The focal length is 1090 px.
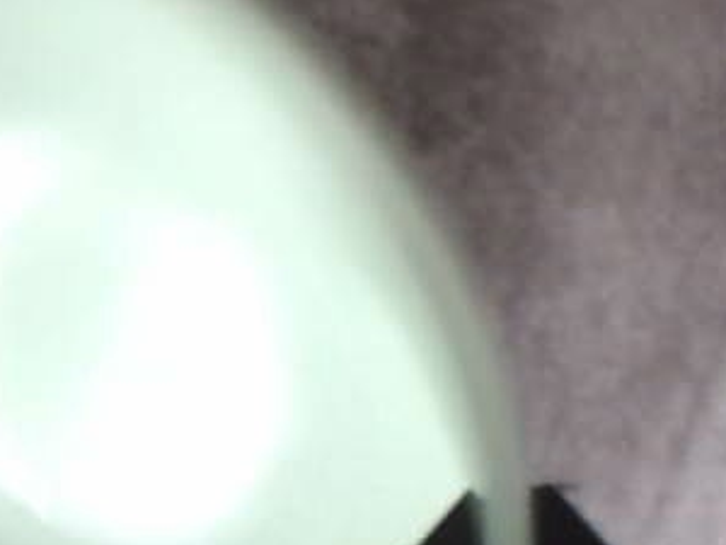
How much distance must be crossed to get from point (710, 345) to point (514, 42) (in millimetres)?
46

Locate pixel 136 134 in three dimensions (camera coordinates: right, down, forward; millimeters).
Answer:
(-28, -17, 143)

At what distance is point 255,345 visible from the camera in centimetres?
14.6

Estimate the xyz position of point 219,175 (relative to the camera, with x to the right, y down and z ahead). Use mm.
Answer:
(-18, -12, 142)

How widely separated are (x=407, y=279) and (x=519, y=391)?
0.023 m

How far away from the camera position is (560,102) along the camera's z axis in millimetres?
137

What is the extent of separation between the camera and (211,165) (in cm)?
14.2

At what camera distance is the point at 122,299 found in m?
0.149

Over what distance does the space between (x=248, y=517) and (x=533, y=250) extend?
0.053 meters

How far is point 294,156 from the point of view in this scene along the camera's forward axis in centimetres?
13.9

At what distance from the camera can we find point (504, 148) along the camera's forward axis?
0.461 feet

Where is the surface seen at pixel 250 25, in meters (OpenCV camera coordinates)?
(-0.014, -0.032, 0.144)

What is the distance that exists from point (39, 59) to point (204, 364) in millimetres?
43

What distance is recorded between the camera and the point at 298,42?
14.6 centimetres

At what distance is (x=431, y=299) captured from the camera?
143 millimetres

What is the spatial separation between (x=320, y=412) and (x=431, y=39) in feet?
0.165

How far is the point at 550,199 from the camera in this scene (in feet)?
0.460

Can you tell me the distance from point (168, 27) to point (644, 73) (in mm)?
59
